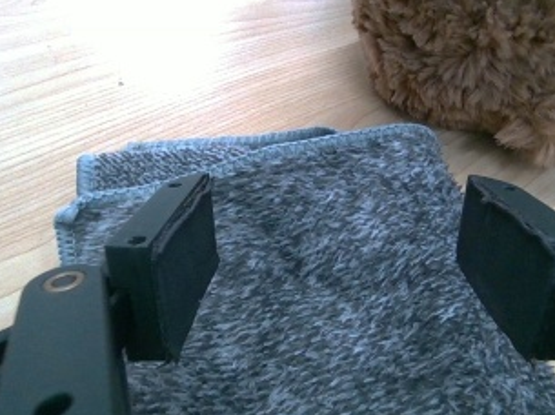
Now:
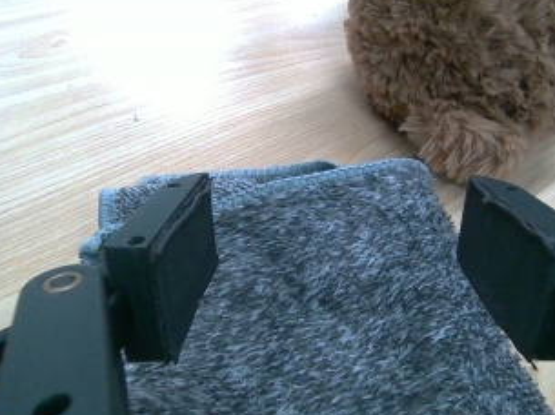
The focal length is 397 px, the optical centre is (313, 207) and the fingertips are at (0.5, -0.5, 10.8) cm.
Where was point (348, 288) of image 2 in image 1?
[349, 262]
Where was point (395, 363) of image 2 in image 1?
[400, 343]
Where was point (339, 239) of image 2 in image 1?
[339, 209]
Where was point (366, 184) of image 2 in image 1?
[369, 151]
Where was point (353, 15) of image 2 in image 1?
out of view
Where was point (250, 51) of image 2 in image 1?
[245, 13]
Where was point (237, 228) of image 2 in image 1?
[228, 197]
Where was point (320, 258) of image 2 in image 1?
[319, 230]
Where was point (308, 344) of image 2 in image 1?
[305, 323]
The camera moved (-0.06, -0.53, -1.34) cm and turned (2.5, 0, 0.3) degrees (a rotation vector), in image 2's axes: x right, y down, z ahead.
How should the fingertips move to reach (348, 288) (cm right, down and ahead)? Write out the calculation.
Match in image 1: (349, 262)
Lens distortion: small
With the camera's turn undone = (349, 262) rotated by (-2.5, 0, -0.3) degrees = (350, 280)
Parallax in y = 280 − 288 = -8 px, too small to triangulate
Depth by eye ≈ 14.8 cm
Right of the camera = (x − centre x) × depth / focal length = (348 − 313) × 14.8 / 397 = 1.3 cm
Down from the camera = (y − centre y) × depth / focal length = (288 − 207) × 14.8 / 397 = 3.0 cm
From the fingertips = (right, down, depth) − fingertips = (1.3, 3.0, 14.8) − (0.5, -0.5, 10.8) = (0.8, 3.5, 4.0) cm
If I closed now, would that point be between the fingertips? no
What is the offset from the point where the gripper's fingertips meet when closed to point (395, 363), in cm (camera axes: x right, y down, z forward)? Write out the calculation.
Match in image 1: (400, 343)
Lens distortion: small
With the camera's turn undone = (400, 343) rotated by (-2.5, 0, -0.3) degrees = (402, 362)
Parallax in x = 402 − 395 = 7 px, too small to triangulate
Depth by eye ≈ 13.9 cm
Right of the camera = (x − centre x) × depth / focal length = (395 − 313) × 13.9 / 397 = 2.9 cm
Down from the camera = (y − centre y) × depth / focal length = (363 − 207) × 13.9 / 397 = 5.5 cm
From the fingertips = (right, down, depth) − fingertips = (2.9, 5.5, 13.9) − (0.5, -0.5, 10.8) = (2.4, 6.0, 3.1) cm
If I closed now, would that point be between the fingertips? no
